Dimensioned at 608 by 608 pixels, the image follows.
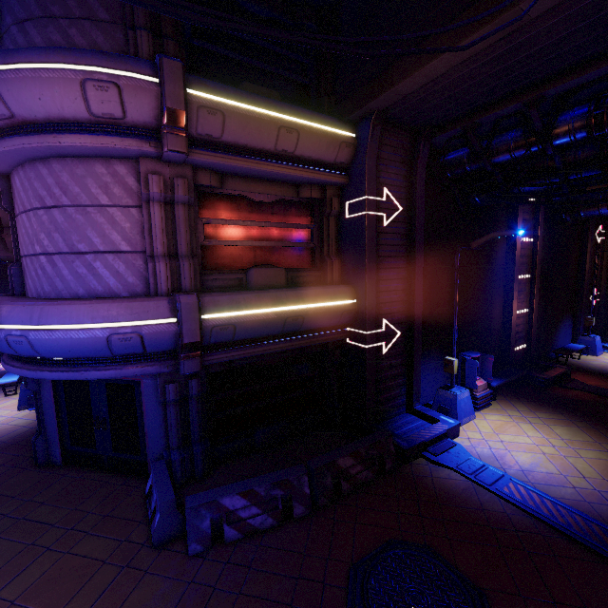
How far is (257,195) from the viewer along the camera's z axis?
8.35 m

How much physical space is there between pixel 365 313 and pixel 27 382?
30.9ft

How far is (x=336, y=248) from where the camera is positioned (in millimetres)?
9547

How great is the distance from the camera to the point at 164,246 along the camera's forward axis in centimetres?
695

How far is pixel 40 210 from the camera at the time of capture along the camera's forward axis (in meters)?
6.70

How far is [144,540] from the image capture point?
6.00m

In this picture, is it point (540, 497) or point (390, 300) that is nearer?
point (540, 497)

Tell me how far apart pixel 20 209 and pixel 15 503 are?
22.5 ft

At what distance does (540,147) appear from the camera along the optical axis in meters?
8.11

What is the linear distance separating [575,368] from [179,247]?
1865 centimetres

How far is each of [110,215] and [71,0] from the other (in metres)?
4.22

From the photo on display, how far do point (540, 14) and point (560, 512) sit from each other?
932cm

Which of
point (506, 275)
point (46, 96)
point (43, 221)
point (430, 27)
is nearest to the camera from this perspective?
point (46, 96)

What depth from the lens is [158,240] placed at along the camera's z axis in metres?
6.85

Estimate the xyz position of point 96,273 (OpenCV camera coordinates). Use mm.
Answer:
(-4625, -688, 6773)

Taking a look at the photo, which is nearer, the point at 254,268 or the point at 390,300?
the point at 254,268

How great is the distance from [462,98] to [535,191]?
4.07m

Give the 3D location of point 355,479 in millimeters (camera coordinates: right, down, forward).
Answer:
(1223, 4140, 7180)

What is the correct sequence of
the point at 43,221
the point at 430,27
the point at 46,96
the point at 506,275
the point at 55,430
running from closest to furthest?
the point at 46,96 < the point at 430,27 < the point at 43,221 < the point at 55,430 < the point at 506,275

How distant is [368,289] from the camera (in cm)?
877

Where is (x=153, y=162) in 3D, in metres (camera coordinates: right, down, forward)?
(-3.28, -3.07, 6.62)

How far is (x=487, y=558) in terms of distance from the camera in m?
5.46

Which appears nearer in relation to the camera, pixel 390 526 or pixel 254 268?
pixel 390 526
